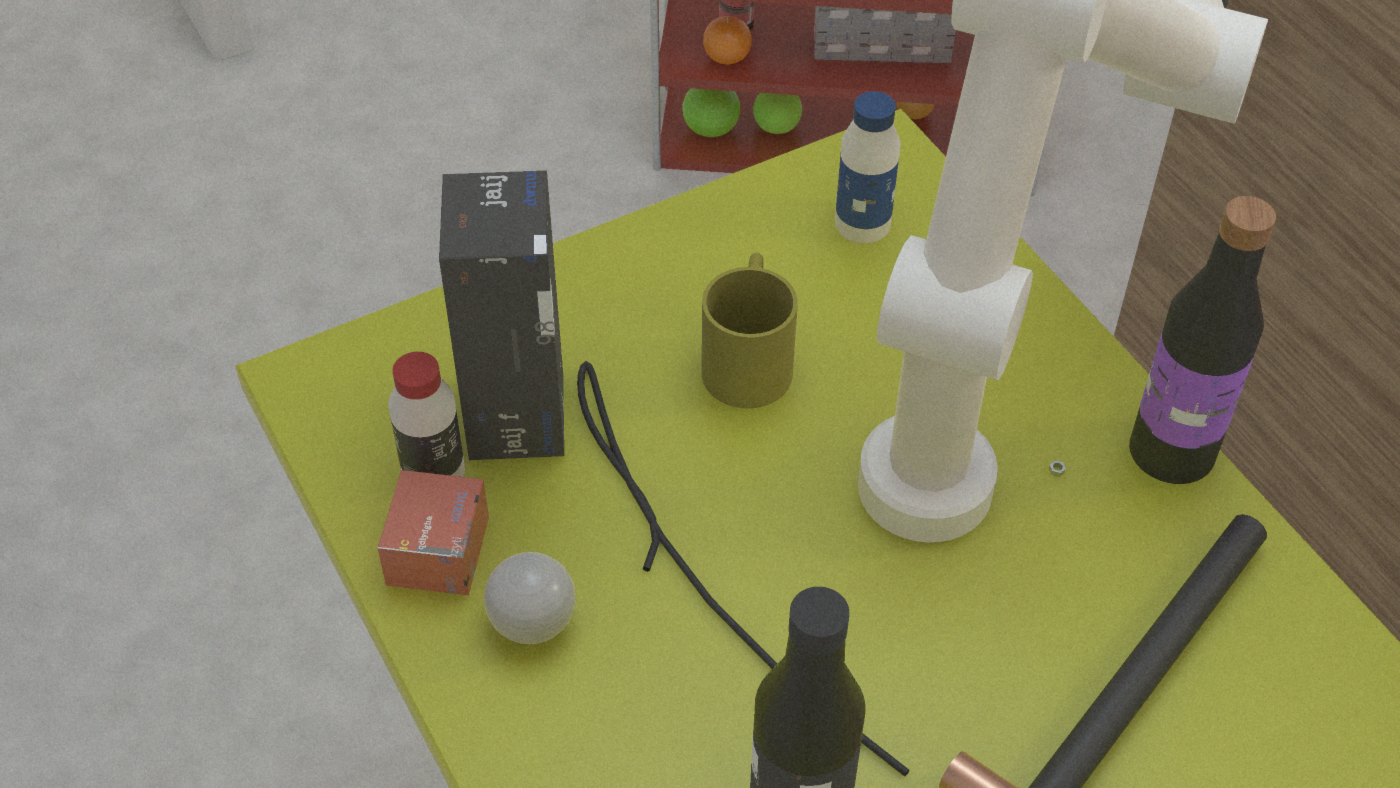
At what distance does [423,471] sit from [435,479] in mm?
29

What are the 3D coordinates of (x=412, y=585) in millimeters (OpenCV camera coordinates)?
(-188, 125, 1200)

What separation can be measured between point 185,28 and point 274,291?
0.593m

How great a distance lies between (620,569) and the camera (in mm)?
1214

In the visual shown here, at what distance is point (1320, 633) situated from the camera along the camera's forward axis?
1.186 meters

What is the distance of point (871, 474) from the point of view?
4.009 feet

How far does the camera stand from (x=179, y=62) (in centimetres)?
277.5

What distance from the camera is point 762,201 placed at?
143.7 centimetres

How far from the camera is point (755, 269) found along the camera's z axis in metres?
1.285

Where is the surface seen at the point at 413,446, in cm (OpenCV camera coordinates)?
(-18.9, 3.5, 121.2)

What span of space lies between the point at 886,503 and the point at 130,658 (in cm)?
120.8

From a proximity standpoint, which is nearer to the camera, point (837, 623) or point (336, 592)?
point (837, 623)

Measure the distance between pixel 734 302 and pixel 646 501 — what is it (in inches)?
6.45

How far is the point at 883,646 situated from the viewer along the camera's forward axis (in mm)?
1177

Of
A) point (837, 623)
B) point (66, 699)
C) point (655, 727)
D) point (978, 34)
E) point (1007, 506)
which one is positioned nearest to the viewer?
point (837, 623)

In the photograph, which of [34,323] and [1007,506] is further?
[34,323]

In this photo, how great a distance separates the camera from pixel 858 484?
1251 millimetres
